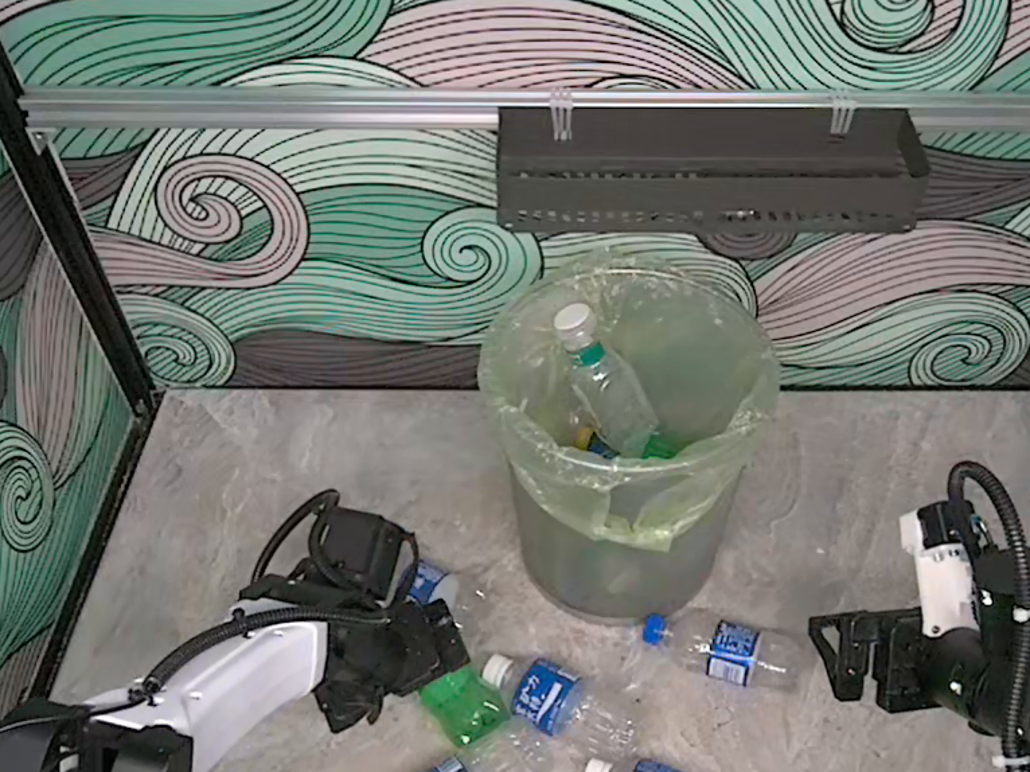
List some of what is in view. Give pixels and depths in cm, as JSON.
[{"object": "grey mesh waste bin", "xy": [584, 566], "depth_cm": 96.5}]
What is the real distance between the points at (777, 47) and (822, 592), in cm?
55.4
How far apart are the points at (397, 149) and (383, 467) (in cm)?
36.1
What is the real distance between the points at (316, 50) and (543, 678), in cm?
63.8
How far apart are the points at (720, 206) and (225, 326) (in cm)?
63.9
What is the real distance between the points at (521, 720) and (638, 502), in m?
0.240
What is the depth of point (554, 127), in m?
0.955
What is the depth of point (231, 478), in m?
1.147
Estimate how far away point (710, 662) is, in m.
0.944
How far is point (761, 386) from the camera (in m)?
0.852
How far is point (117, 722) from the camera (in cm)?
48.5
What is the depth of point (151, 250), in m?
1.118
